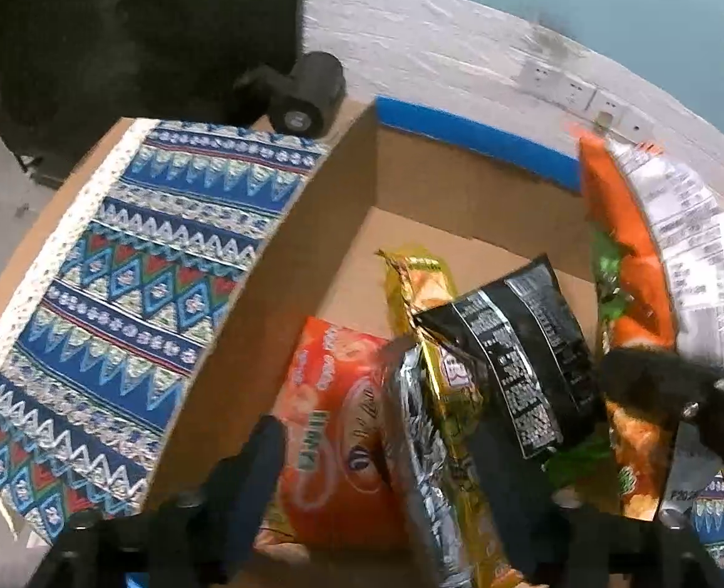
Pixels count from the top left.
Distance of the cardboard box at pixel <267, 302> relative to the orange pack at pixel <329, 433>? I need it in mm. That's roughly 74 mm.
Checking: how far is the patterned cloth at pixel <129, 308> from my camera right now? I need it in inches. It's about 10.8 in away.
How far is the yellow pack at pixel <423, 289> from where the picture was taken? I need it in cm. That's 21.5 cm.
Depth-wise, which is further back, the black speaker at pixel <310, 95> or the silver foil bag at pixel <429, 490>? The black speaker lies farther out.
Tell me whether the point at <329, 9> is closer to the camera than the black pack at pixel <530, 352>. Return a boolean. False
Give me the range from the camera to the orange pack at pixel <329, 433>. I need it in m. Estimated at 0.186 m.
